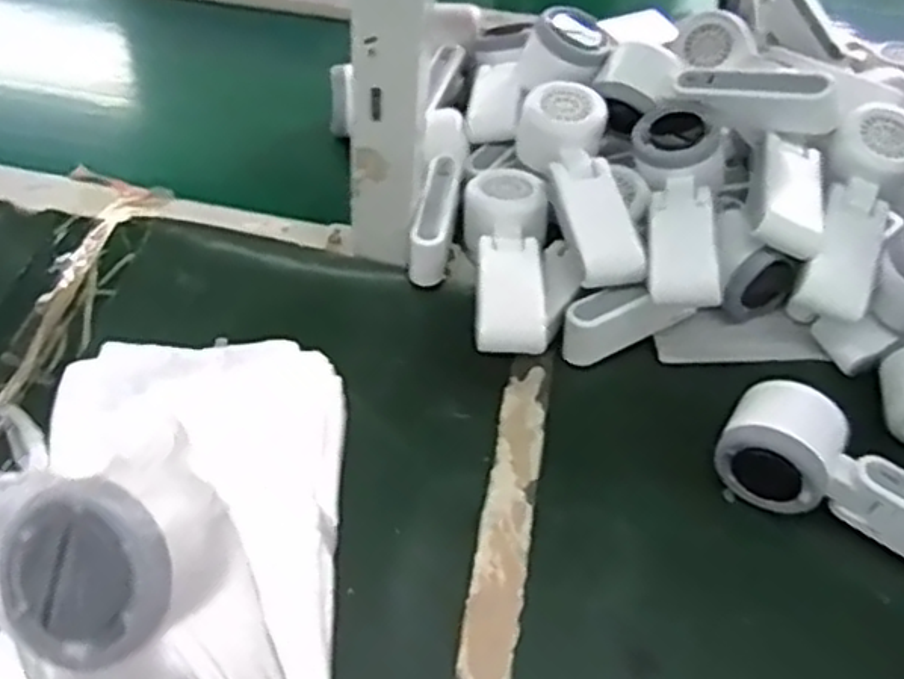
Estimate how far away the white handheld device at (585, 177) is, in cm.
59.9
